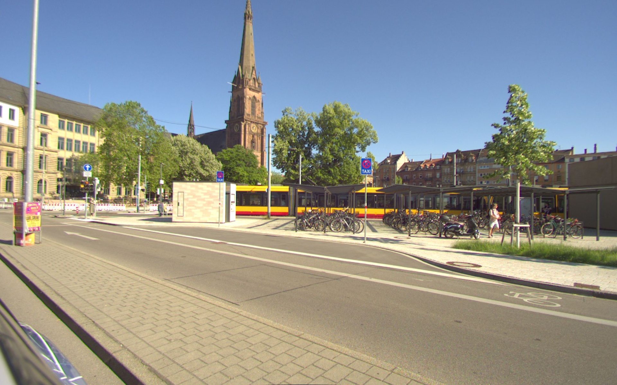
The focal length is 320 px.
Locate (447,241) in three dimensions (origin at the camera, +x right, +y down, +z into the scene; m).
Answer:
(6.53, 2.21, 14.55)

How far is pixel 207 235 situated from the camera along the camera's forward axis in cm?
1511

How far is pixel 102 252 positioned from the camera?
9037mm

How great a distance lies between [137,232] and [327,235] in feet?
31.8

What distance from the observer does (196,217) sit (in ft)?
72.9

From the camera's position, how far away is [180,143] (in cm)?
7263

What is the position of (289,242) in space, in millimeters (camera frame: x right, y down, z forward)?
(-572, 1923, 12441)

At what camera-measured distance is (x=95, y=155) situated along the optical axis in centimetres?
6229

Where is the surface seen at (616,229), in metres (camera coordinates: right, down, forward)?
(19.32, 2.26, 19.78)

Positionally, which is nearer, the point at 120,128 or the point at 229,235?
the point at 229,235

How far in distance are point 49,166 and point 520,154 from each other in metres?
81.5

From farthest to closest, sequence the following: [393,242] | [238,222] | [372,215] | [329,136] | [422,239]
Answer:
[329,136] > [372,215] > [238,222] > [422,239] > [393,242]

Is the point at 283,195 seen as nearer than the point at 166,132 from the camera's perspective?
Yes

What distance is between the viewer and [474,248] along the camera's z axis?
1149 cm

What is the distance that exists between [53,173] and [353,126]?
6274cm

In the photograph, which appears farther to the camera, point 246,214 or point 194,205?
point 246,214

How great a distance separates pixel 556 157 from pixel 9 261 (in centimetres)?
1571

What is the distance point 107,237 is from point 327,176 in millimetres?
48485

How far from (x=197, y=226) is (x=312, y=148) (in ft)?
158

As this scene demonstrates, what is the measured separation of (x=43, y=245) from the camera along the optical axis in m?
9.52

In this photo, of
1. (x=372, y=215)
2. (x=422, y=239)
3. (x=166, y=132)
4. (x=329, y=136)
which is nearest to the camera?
(x=422, y=239)

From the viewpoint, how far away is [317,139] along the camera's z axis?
59.1 m

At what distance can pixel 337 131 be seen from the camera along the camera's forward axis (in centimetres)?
5725
